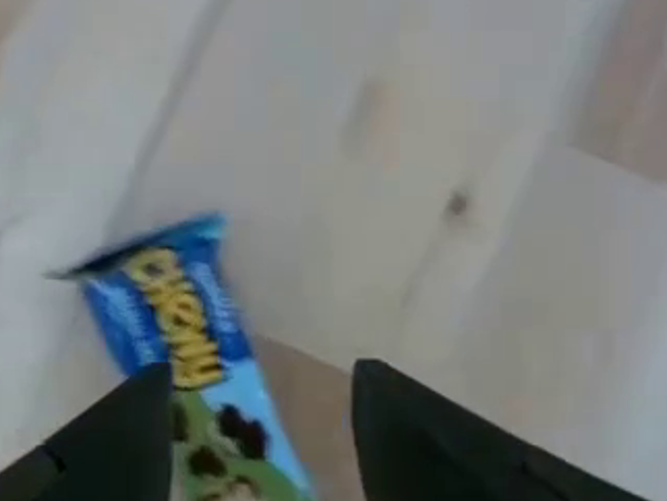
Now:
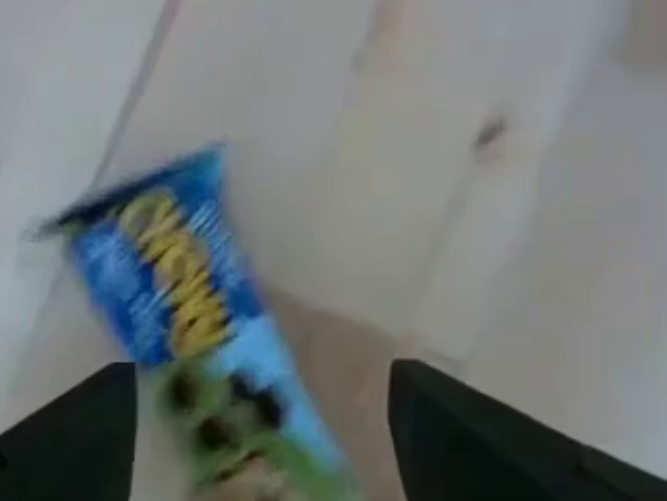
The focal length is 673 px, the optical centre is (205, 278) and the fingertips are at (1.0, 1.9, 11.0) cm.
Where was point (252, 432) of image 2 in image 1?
[237, 461]
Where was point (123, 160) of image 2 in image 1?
[133, 216]
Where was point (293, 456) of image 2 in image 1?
[271, 485]
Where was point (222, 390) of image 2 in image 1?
[212, 423]
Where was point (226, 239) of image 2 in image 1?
[221, 292]
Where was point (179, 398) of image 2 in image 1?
[176, 427]
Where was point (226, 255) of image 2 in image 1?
[221, 306]
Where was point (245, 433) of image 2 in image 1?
[231, 462]
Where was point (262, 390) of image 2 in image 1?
[247, 424]
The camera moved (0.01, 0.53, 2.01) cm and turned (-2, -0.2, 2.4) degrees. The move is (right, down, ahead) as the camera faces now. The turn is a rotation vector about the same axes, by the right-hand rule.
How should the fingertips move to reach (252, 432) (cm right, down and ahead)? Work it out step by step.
Same point in image 1: (237, 461)
Lens distortion: small
With the camera's turn undone = (237, 461) rotated by (2, 0.2, -2.4) degrees = (246, 435)
Parallax in x = 246 - 252 = -6 px, too small to triangulate
Depth: about 13.2 cm
Right of the camera = (x - centre x) * depth / focal length = (252 - 205) * 13.2 / 673 = 0.9 cm
Down from the camera = (y - centre y) * depth / focal length = (432 - 278) * 13.2 / 673 = 3.0 cm
Offset = (right, down, depth) - fingertips = (0.9, 3.0, 13.2) - (1.0, 1.9, 11.0) = (-0.1, 1.1, 2.2) cm
Would closing now pinch that exact spot? no
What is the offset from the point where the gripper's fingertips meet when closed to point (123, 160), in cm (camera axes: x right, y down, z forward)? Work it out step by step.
Same point in image 1: (133, 216)
Lens distortion: small
With the camera's turn undone = (133, 216) rotated by (2, 0.2, -2.4) degrees = (132, 195)
Parallax in y = 195 - 160 = 35 px
Pixels from centre = 195 - 278 = -83 px
Depth = (focal length * move down - pixels from centre * move ahead) / parallax = (673 * 0.53 - (-83) * 2.01) / 35 = (356.69 - (-166.83)) / 35 = 523.52 / 35 = 15.0 cm
Right of the camera = (x - centre x) * depth / focal length = (123 - 205) * 15.0 / 673 = -1.8 cm
Down from the camera = (y - centre y) * depth / focal length = (160 - 278) * 15.0 / 673 = -2.6 cm
Offset = (right, down, depth) - fingertips = (-1.8, -2.6, 15.0) - (1.0, 1.9, 11.0) = (-2.8, -4.5, 4.0) cm
Would closing now pinch that exact spot? no
